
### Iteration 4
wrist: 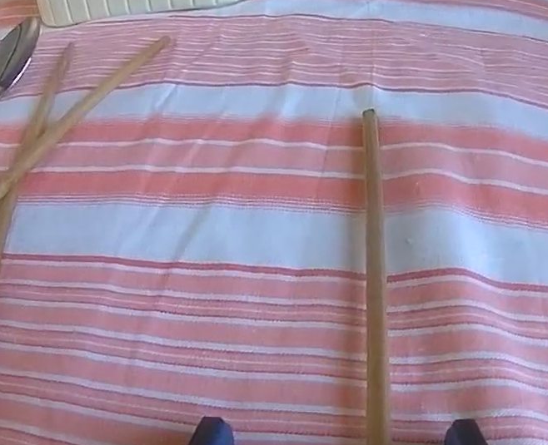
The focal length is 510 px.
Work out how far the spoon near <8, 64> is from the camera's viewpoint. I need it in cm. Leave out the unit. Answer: 26.1
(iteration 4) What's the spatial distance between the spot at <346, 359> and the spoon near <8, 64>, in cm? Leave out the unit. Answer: 25.4
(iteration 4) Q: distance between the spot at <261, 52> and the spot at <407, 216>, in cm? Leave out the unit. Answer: 13.6

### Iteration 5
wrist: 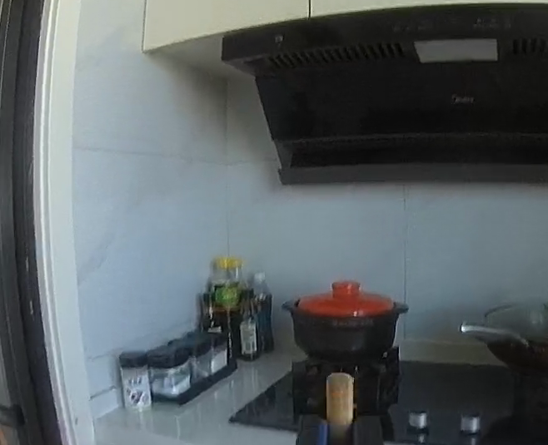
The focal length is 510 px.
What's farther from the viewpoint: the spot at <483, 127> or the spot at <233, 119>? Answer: spot at <233, 119>
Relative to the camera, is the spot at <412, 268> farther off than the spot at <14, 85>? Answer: yes
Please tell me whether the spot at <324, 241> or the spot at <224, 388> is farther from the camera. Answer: spot at <324, 241>

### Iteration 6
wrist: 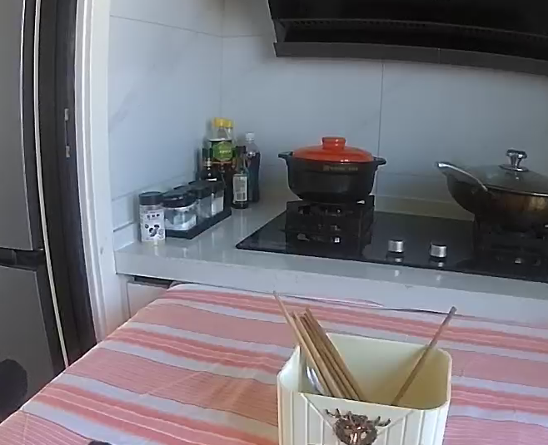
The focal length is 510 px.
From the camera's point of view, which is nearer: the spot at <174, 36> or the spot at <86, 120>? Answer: spot at <86, 120>
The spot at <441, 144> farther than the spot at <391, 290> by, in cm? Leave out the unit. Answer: 47.1
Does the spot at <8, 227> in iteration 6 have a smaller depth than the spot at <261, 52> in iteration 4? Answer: no
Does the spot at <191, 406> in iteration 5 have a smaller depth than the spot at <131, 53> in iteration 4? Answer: no
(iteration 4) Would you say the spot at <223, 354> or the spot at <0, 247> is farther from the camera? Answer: spot at <0, 247>
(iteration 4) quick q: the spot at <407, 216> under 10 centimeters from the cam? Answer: no
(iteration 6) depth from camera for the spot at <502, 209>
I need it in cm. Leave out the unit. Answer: 97.9
